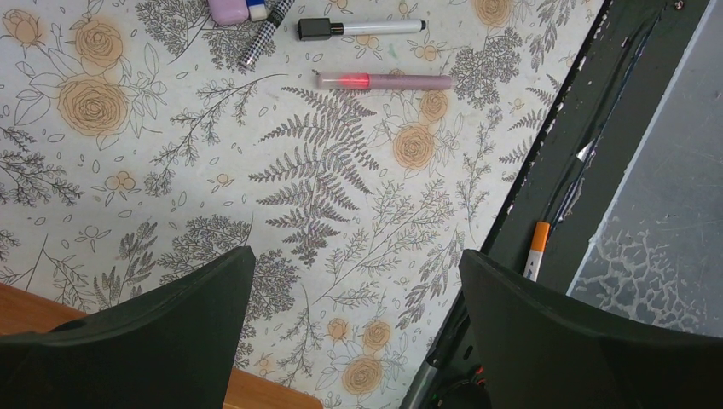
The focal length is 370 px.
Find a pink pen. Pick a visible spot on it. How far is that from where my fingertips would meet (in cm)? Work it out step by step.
Where the fingertips would meet: at (357, 254), depth ≈ 14.9 cm
Pink pen: at (330, 80), depth ≈ 28.3 cm
Ahead = object depth − fingertip depth = 28.3 − 14.9 = 13.4 cm
Right of the fingertips ≈ -2.3 cm
Down from the fingertips ≈ -11.8 cm
Distance = √(ahead² + right² + down²) = √(13.4² + (-2.3)² + (-11.8)²) = 18.0 cm
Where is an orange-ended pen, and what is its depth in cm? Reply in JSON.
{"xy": [533, 263], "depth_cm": 37.1}
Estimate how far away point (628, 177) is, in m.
0.407
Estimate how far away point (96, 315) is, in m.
0.081
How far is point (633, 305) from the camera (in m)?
0.445
